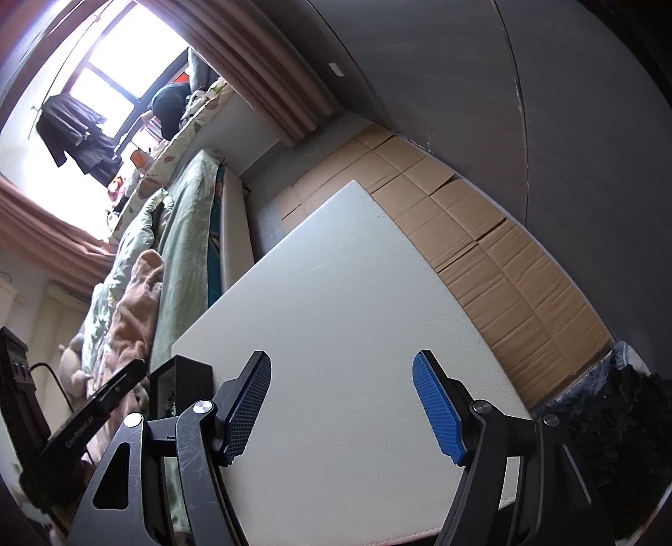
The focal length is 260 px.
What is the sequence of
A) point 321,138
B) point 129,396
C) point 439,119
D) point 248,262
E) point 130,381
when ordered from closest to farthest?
point 130,381 < point 129,396 < point 439,119 < point 248,262 < point 321,138

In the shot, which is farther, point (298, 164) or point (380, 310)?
point (298, 164)

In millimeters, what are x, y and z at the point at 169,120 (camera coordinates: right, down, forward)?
(-1193, -1180, 1228)

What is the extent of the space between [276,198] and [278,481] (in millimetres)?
1339

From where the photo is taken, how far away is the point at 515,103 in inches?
11.48

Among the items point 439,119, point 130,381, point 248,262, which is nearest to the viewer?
point 130,381

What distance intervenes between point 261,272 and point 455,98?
585 millimetres

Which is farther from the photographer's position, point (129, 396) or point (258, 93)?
point (258, 93)

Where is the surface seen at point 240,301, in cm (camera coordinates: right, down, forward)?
(-13.6, 1.6, 33.6)

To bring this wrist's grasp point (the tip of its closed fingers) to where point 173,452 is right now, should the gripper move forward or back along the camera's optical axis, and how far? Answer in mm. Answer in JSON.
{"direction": "back", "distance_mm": 74}

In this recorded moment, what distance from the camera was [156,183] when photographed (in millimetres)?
1313

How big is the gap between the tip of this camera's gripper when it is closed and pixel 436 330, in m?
0.087

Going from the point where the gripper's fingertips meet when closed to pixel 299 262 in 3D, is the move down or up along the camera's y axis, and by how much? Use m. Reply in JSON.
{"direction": "up", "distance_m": 0.068}

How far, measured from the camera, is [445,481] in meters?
0.129

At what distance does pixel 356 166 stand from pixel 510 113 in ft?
2.644

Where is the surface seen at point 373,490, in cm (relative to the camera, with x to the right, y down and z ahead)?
(2.6, 15.3, 15.2)

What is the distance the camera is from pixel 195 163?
1106 mm

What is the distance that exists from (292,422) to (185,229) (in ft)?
2.373

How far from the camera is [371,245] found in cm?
24.9

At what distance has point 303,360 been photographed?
240mm

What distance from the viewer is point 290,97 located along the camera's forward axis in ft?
3.798

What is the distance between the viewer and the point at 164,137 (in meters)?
1.269

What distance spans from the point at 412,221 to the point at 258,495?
78.5 centimetres

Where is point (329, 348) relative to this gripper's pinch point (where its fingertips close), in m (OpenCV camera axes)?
(-0.011, 0.017, 0.101)

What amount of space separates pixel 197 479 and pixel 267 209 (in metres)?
1.402

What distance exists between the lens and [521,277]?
526 mm

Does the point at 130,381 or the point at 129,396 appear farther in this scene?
the point at 129,396
